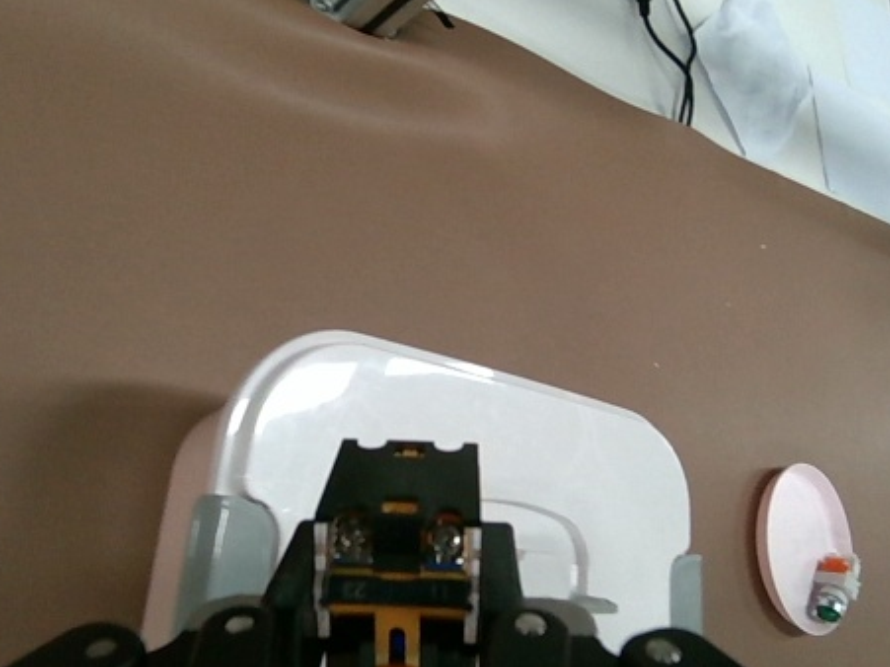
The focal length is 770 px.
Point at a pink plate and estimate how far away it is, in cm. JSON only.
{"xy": [802, 523], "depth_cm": 85.0}
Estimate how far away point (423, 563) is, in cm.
12.7
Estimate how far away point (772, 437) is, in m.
0.866
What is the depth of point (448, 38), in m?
0.664
